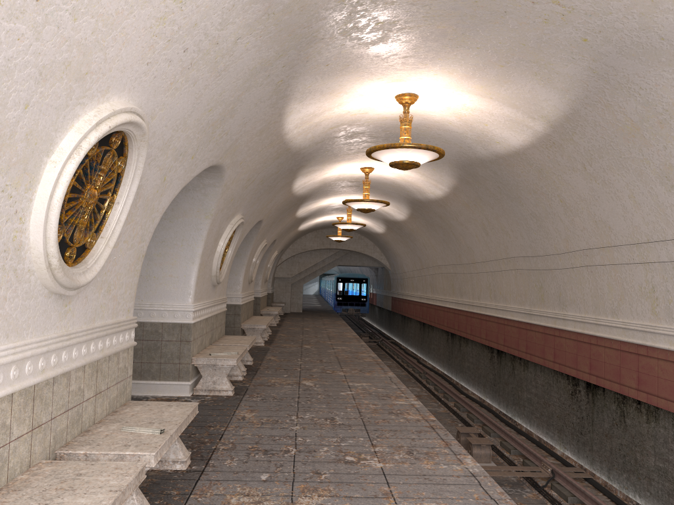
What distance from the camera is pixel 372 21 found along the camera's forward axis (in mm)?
5120

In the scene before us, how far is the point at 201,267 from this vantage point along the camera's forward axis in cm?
809

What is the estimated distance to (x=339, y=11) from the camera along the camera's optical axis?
4718 millimetres

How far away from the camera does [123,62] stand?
3.19 metres

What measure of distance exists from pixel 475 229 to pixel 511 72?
6509mm

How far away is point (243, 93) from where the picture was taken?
522cm

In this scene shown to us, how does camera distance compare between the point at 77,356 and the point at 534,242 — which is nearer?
the point at 77,356

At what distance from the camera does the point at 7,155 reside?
2.61m

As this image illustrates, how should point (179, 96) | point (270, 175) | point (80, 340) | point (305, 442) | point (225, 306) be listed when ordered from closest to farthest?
point (80, 340)
point (179, 96)
point (305, 442)
point (270, 175)
point (225, 306)

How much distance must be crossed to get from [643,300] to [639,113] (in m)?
2.50

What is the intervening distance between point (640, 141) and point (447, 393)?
943 centimetres

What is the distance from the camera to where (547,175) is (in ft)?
26.5

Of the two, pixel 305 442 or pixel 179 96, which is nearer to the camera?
pixel 179 96

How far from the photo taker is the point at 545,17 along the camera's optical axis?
4998 mm

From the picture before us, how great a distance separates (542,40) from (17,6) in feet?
14.9

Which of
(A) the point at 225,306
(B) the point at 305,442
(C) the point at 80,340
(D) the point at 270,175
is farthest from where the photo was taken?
(A) the point at 225,306

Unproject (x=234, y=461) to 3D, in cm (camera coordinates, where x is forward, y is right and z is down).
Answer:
(511, -90, 183)

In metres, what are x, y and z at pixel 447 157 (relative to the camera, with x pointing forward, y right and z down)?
(10.03, 1.89, -1.63)

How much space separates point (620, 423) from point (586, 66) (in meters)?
4.74

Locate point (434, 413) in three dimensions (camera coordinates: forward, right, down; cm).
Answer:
(1247, 207, 344)

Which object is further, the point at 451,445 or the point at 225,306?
the point at 225,306

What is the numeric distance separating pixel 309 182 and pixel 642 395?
7.68 meters

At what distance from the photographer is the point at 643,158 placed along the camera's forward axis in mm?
6041
